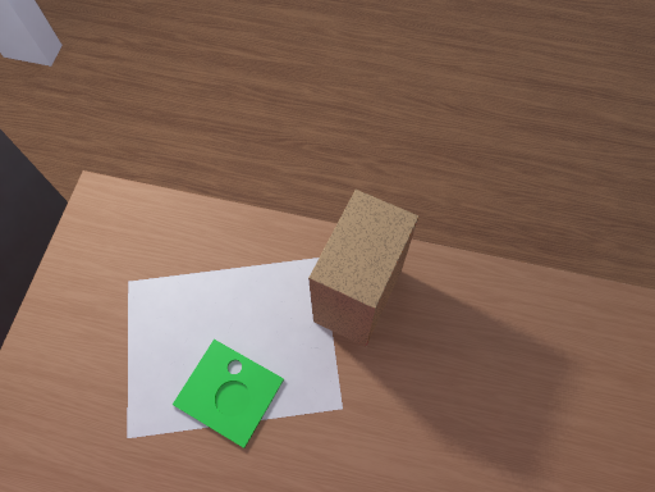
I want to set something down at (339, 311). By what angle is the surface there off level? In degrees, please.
90°.
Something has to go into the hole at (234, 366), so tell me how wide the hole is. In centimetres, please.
2.3 cm.
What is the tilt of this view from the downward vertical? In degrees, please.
23°.
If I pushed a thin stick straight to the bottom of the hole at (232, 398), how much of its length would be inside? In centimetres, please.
0.7 cm.
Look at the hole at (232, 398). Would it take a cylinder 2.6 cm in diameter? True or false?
True.
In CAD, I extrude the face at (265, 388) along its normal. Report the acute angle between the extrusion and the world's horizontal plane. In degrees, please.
90°.
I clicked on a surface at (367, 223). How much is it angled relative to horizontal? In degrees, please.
0°.
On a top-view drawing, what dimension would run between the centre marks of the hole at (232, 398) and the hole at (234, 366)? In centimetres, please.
4.9 cm.
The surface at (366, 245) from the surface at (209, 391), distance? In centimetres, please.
35.3 cm.
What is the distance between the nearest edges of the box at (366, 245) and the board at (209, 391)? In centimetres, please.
10.3 cm.
